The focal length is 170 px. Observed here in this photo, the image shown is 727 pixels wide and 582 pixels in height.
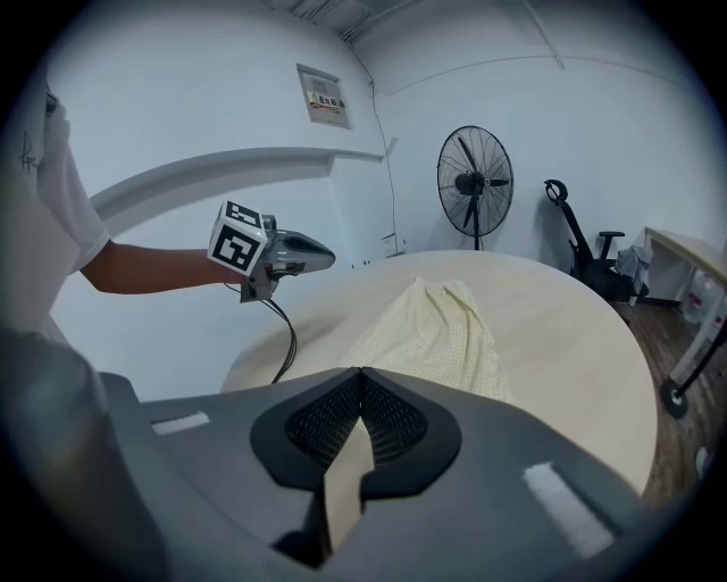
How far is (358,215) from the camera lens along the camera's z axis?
1.38 m

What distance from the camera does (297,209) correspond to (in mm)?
1026

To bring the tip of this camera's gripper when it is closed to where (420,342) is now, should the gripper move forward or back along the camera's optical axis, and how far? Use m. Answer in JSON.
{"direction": "forward", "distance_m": 0.207}

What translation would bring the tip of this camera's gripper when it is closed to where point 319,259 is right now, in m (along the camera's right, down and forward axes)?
(-0.066, -0.094, 0.166)

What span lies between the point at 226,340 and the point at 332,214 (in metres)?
1.08

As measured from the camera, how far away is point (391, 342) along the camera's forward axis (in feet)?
1.10

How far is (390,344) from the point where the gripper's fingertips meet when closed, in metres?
0.24

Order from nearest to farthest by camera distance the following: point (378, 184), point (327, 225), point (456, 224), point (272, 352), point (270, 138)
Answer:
point (272, 352), point (270, 138), point (456, 224), point (327, 225), point (378, 184)

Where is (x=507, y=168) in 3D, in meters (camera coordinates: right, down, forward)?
(1.065, -0.867, 0.910)

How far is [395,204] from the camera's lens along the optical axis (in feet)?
5.27

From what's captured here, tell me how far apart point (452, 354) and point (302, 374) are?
291 mm

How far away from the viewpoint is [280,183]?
2.977 ft

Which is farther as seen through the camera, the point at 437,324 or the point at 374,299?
the point at 374,299

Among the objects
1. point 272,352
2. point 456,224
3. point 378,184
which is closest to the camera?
point 272,352

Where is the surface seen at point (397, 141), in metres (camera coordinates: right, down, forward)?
(0.308, -1.361, 1.337)

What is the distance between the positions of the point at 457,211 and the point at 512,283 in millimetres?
815

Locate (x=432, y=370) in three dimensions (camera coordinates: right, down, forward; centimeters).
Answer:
(11.1, 14.0, 25.4)

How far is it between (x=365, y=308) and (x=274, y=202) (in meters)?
0.89

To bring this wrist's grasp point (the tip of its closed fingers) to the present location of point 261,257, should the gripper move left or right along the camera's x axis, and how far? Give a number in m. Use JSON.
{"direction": "left", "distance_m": 0.139}

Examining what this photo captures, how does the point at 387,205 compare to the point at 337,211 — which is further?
the point at 387,205

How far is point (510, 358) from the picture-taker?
0.22 meters

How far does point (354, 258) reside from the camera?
55.98 inches

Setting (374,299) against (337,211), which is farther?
(337,211)

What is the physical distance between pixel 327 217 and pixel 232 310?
88.2 cm

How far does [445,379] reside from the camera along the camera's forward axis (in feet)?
0.76

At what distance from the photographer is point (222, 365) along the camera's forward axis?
0.73 m

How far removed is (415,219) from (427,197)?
0.824 ft
